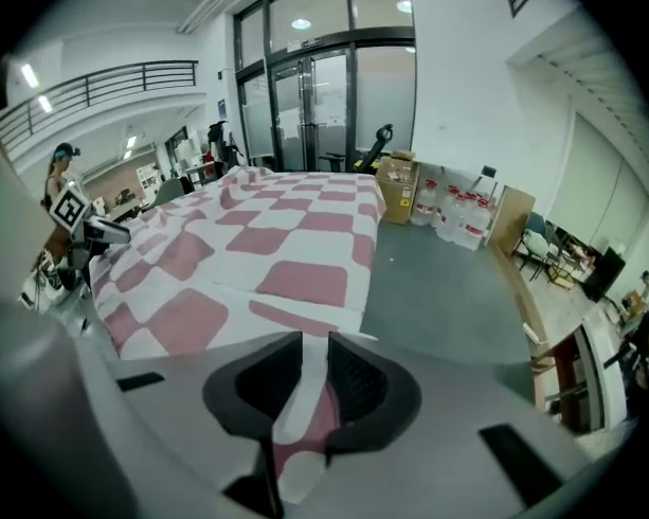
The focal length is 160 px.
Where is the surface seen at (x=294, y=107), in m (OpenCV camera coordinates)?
(-0.503, -2.677, 2.123)

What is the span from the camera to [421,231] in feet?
5.498

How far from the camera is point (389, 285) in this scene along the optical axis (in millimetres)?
1163

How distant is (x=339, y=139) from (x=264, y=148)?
1.726 metres

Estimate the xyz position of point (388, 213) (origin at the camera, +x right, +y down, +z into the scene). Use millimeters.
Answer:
(743, -533, 1756)

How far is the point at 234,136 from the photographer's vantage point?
8.487 feet

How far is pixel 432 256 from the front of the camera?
4.445ft

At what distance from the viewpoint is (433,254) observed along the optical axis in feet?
4.497

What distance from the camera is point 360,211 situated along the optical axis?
292 mm

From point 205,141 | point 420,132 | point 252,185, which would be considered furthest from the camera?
point 205,141

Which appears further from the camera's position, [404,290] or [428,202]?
[428,202]

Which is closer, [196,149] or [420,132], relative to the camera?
[420,132]

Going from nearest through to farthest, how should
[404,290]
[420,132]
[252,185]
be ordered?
[252,185] < [404,290] < [420,132]

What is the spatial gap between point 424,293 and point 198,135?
5158 mm

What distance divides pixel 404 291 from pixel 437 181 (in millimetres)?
1433

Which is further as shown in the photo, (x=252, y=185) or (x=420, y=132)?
(x=420, y=132)

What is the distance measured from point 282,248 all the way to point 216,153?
392.7cm

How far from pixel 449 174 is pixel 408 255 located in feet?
3.832

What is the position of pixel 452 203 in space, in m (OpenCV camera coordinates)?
(1.340, -0.567, 1.362)

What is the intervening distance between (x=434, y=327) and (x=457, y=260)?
2.737 feet

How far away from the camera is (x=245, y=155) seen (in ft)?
9.873

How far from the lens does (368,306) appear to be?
1.061 metres

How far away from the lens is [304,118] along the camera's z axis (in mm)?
2197
